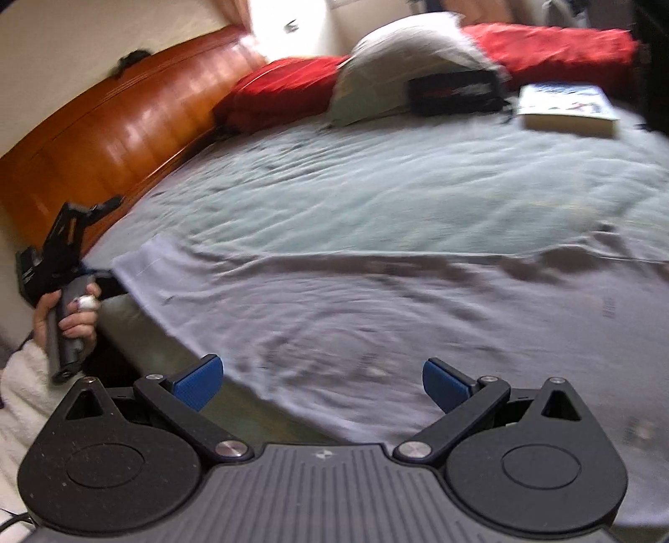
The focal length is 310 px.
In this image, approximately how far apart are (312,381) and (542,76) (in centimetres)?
80.2

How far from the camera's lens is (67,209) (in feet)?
0.812

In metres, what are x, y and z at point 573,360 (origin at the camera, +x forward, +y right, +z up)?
(0.149, 0.160, -0.047)

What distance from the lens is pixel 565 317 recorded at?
0.170 metres

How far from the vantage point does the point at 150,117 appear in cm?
101.5

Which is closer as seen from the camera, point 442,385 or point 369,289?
point 442,385

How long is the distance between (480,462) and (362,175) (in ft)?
1.442

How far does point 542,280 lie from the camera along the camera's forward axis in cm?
19.8

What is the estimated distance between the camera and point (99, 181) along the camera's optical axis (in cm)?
90.7

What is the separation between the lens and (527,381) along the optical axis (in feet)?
0.518

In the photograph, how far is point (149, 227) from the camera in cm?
67.5

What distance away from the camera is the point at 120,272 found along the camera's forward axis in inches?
14.14

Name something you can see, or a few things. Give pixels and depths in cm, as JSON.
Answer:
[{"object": "grey garment", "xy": [418, 318], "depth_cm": 22.4}, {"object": "green bedsheet", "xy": [397, 180], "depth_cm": 39.0}]

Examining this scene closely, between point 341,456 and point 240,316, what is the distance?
0.854 ft

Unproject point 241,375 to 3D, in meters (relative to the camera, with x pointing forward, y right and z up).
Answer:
(0.249, -0.069, -0.074)

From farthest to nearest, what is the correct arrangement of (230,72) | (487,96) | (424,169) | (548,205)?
(230,72)
(487,96)
(424,169)
(548,205)

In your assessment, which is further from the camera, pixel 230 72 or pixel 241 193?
pixel 230 72

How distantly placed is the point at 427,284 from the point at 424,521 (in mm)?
220
